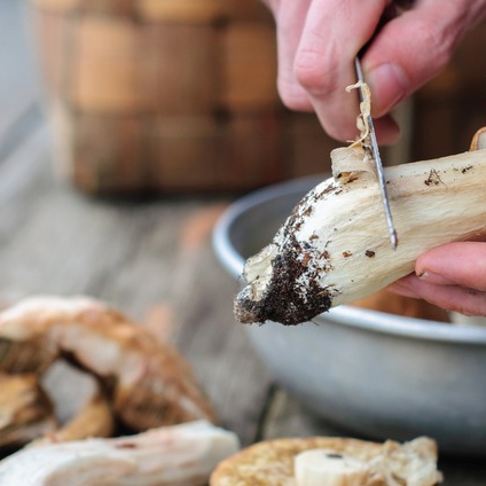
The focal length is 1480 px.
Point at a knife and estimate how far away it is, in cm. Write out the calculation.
Location: (376, 162)
Opposite edges: (355, 59), (394, 249)
Size in the image = sqrt((394 - 355)**2 + (249 - 59)**2) = 194 px
Physical size ~ 6.7 cm
Distance from the camera = focal length * physical size / size in the image = 1480 * 6.7 / 194 = 51.1 cm
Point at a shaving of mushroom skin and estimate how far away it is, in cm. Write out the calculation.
Location: (360, 143)
Opposite edges: (353, 180), (365, 83)
Size in the image = sqrt((365 - 353)**2 + (180 - 83)**2) = 98 px
Physical size ~ 3.4 cm
Distance from the camera = focal length * physical size / size in the image = 1480 * 3.4 / 98 = 51.3 cm
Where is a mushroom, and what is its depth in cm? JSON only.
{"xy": [424, 218], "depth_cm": 52.6}
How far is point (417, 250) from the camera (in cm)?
52.8
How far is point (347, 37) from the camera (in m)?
0.58
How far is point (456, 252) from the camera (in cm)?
51.6
